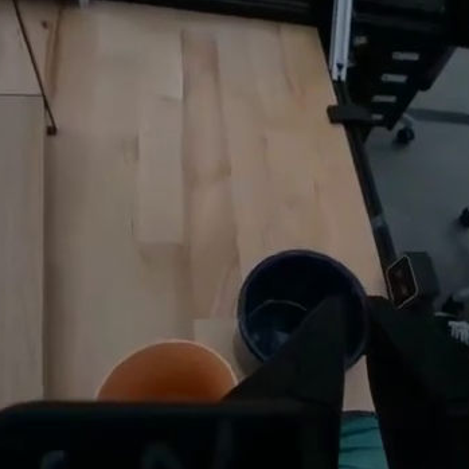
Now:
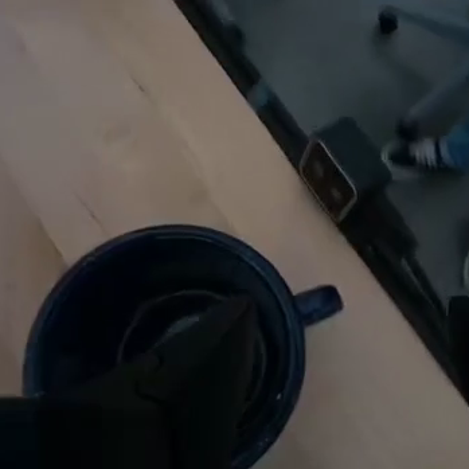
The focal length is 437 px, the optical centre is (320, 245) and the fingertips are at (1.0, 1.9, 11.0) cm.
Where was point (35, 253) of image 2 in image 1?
[225, 251]
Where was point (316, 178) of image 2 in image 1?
[395, 277]
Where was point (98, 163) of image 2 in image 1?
[278, 216]
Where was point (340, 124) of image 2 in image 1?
[423, 257]
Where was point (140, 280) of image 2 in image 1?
[287, 283]
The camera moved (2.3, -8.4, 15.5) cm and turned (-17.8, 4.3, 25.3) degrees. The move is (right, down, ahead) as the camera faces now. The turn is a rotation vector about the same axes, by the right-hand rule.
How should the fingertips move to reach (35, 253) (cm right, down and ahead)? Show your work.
In image 1: (225, 251)
Lens distortion: small
Corrected for the turn = (225, 251) rotated by (17.8, -4.3, -25.3) degrees = (169, 165)
Parallax in x = 169 − 35 = 134 px
Pixels from centre = 169 − 320 = -151 px
Depth = (focal length × move right − pixels from centre × move ahead) ÷ parallax = (437 × 2.3 − (-151) × 15.5) ÷ 134 = (1005.1 − (-2340.5)) ÷ 134 = 3345.6 ÷ 134 = 25.0 cm
Right of the camera ≈ -16.5 cm
Down from the camera ≈ 0.5 cm
From the fingertips = (right, down, depth) − fingertips = (-16.5, 0.5, 25.0) − (1.0, 1.9, 11.0) = (-17.5, -1.4, 14.0) cm
Between the fingers? no
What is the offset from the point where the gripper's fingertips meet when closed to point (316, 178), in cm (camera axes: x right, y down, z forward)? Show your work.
In image 1: (395, 277)
Lens distortion: small
Corrected for the turn = (395, 277) rotated by (17.8, -4.3, -25.3) degrees = (341, 115)
Parallax in y = 115 − 178 = -63 px
Pixels from centre = 115 − 245 = -130 px
Depth = (focal length × move down − pixels from centre × move ahead) ÷ parallax = (437 × (-8.4) − (-130) × 15.5) ÷ (-63) = (-3670.8 − (-2015)) ÷ (-63) = -1655.8 ÷ (-63) = 26.3 cm
Right of the camera = (x − centre x) × depth ÷ focal length = (316 − 320) × 26.3 ÷ 437 = -0.2 cm
Down from the camera = (y − centre y) × depth ÷ focal length = (178 − 245) × 26.3 ÷ 437 = -4.0 cm
From the fingertips = (right, down, depth) − fingertips = (-0.2, -4.0, 26.3) − (1.0, 1.9, 11.0) = (-1.2, -5.9, 15.3) cm
Between the fingers? no
